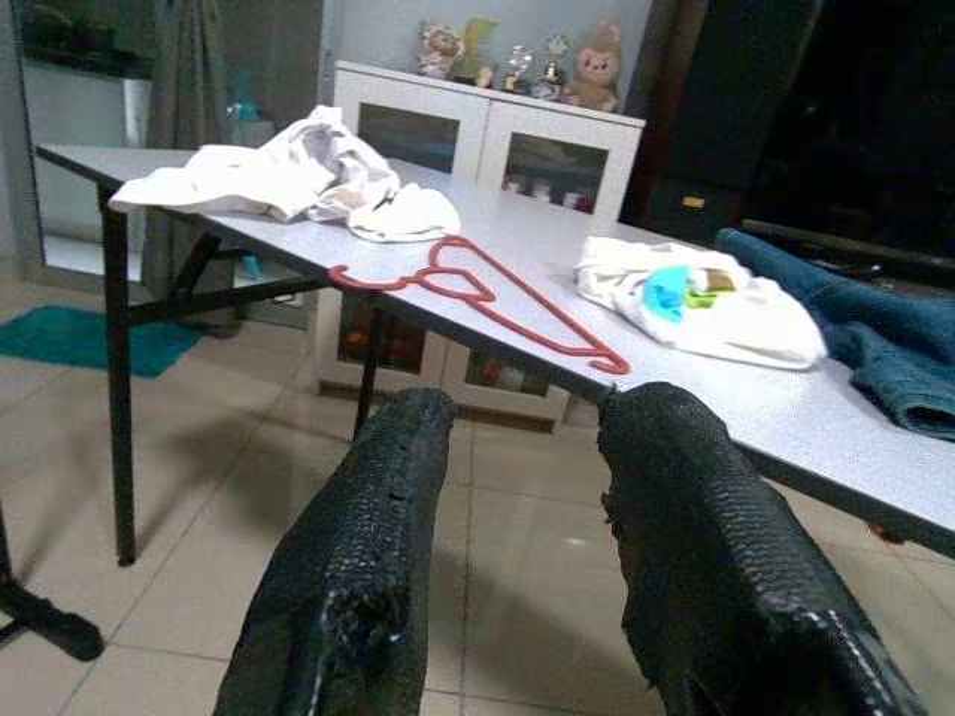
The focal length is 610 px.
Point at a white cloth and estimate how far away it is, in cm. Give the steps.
Location: (754, 324)
Edge pixels: (577, 276), (814, 324)
Span in pixels = √((814 − 577)² + (324 − 276)²) = 242 px
Physical span ≈ 22.6 cm
Distance from the camera = focal length × physical span ÷ span in pixels = 610 × 22.6 ÷ 242 = 57.0 cm
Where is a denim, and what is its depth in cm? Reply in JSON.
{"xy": [893, 339], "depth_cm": 58.0}
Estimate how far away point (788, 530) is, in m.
0.064
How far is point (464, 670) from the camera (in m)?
1.069
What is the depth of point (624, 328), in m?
0.555
